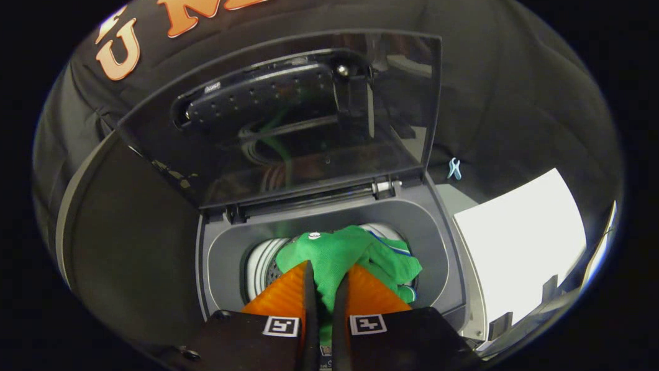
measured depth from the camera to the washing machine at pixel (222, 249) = 0.276 meters
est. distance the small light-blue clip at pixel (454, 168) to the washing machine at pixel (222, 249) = 1.223 meters
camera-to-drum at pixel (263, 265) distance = 0.307 meters
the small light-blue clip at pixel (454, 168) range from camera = 1.052 meters
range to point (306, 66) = 0.152 meters
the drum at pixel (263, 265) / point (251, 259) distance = 0.026 meters
